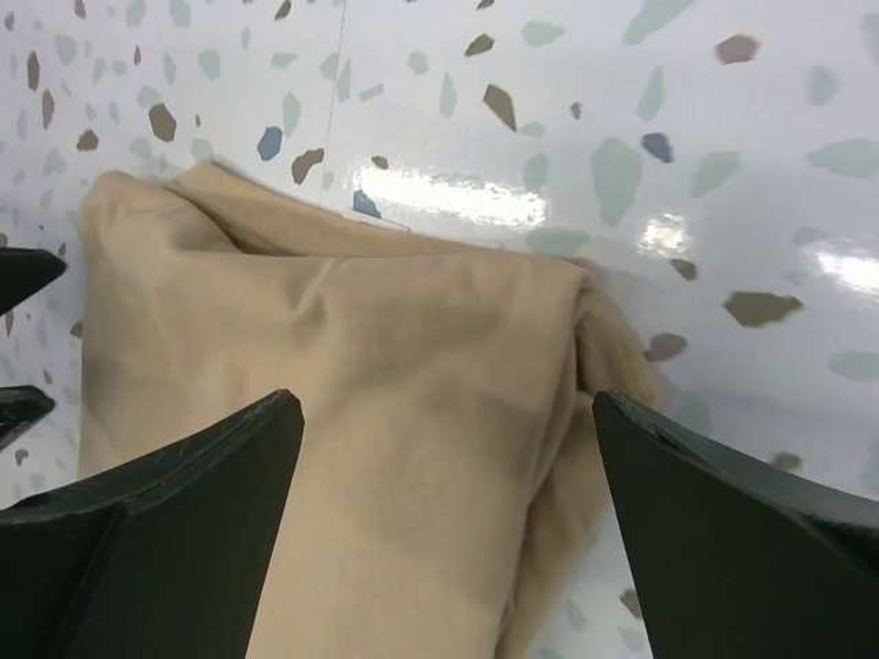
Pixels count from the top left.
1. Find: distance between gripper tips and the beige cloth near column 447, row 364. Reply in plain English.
The separation between the fingertips and the beige cloth measures 1.0 in.
